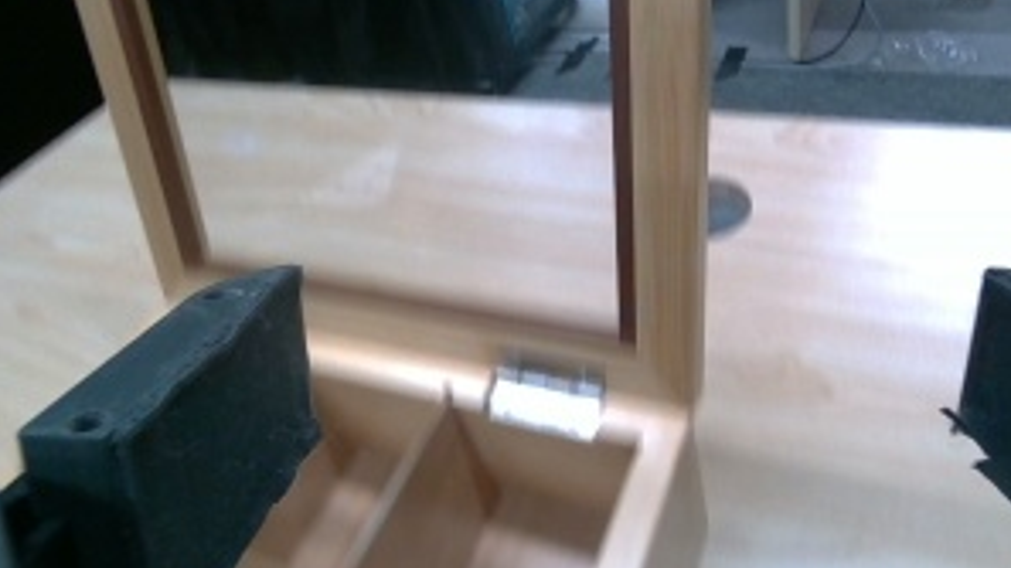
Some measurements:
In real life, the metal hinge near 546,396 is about 0.038 metres long.
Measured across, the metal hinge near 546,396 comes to 0.020 metres.
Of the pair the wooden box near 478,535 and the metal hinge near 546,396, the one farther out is the wooden box.
